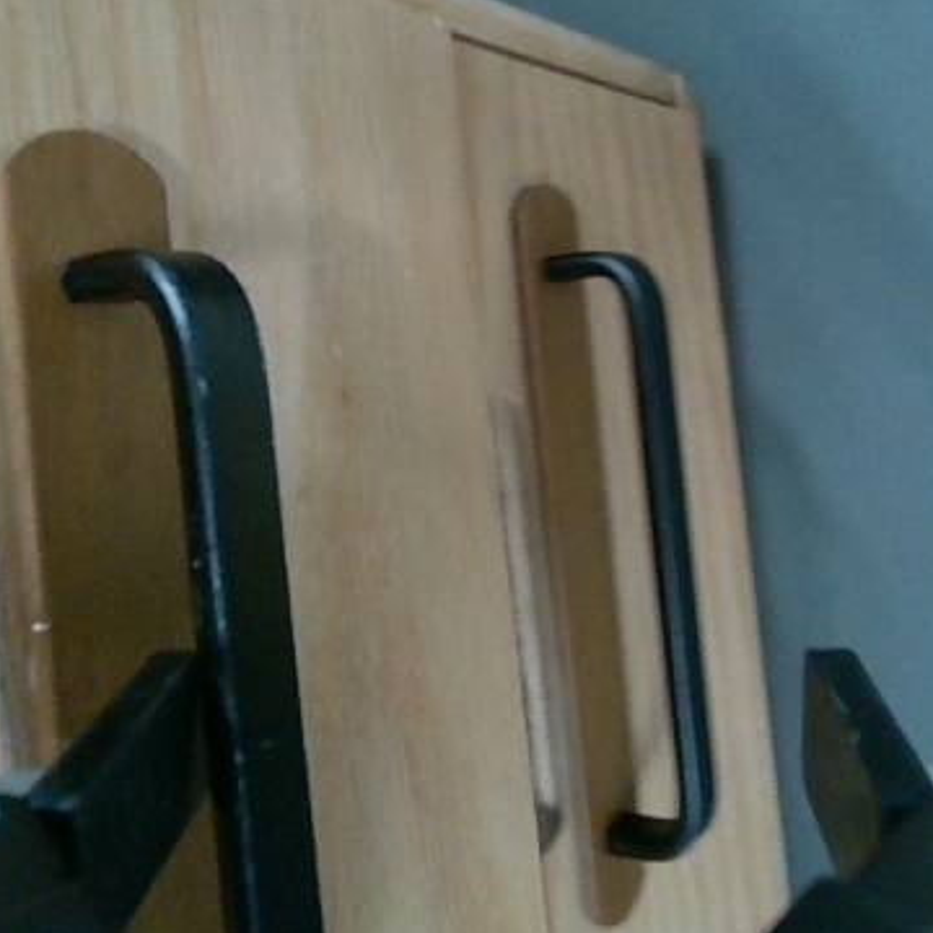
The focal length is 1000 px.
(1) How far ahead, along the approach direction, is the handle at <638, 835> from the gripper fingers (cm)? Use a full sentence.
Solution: The approach-axis offset between the TCP and the handle at <638, 835> is 10.4 cm.
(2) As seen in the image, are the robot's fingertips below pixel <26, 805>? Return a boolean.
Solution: False.
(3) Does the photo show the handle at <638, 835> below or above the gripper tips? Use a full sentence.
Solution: The handle at <638, 835> appears below the gripper tips in the photo.
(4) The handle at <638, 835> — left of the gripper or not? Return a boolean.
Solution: false
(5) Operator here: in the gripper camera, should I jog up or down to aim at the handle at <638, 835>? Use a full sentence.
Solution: Seen from the hand camera, aiming at the handle at <638, 835> calls for a shift down.
